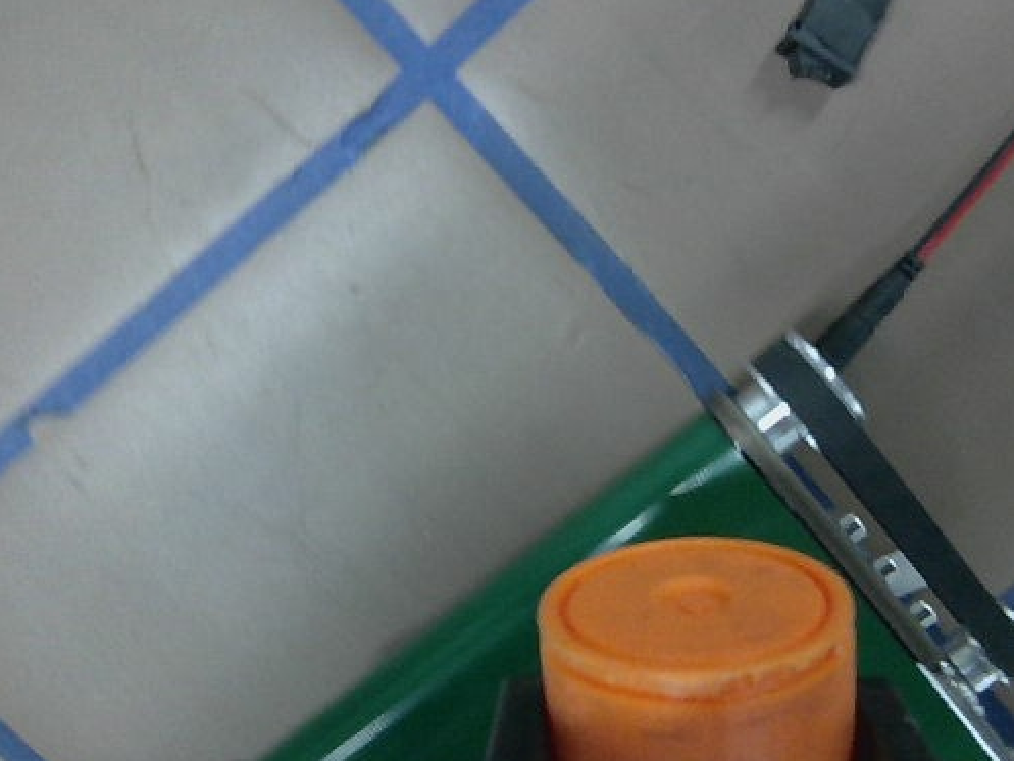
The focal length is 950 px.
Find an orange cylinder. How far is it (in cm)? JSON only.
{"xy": [700, 653], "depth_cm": 12.6}
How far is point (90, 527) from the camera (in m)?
0.283
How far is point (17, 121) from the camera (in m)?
0.262
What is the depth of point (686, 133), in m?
0.268
